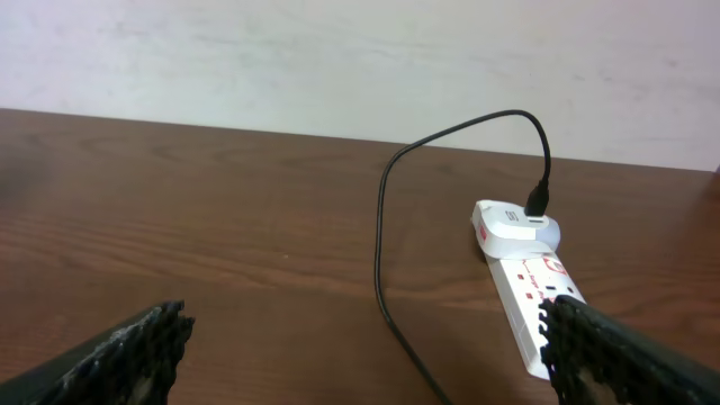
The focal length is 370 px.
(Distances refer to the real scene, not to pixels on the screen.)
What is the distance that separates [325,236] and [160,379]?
11.72 inches

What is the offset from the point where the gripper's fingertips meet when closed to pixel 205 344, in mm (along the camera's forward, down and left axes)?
(173, 72, 112)

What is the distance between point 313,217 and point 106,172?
0.956 feet

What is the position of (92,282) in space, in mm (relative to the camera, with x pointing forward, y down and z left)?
(314, 71, 229)

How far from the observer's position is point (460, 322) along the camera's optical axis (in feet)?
0.979

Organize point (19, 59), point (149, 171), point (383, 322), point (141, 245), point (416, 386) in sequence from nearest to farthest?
point (416, 386), point (383, 322), point (141, 245), point (149, 171), point (19, 59)

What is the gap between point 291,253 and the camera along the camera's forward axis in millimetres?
359

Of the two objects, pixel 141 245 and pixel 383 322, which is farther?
pixel 141 245

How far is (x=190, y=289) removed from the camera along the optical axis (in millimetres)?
313

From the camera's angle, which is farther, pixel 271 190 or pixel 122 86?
pixel 122 86

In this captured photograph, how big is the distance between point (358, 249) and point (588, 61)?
17.94 inches

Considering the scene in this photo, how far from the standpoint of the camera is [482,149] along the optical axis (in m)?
0.613

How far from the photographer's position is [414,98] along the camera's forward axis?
57.6 cm

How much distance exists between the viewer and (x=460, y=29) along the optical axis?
52.2 centimetres

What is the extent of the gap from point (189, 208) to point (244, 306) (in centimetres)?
16.9

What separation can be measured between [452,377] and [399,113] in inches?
16.79

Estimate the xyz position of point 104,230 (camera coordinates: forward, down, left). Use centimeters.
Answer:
(37.5, 3.0, 26.2)

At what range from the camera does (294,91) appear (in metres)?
0.583

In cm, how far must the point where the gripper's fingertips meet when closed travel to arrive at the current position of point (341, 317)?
21.1

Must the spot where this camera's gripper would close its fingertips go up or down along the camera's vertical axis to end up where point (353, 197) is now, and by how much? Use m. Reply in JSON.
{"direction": "up", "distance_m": 0.039}

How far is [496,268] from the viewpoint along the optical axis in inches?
13.17

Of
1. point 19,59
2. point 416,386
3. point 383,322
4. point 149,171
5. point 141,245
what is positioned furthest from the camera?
point 19,59

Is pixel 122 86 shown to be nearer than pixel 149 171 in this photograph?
No

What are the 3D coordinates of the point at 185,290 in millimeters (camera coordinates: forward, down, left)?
(311, 77, 147)

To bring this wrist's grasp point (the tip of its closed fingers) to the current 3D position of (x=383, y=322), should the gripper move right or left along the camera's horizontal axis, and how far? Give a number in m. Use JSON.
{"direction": "right", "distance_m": 0.021}

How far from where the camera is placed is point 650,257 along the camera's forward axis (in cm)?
39.3

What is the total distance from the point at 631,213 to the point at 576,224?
0.308ft
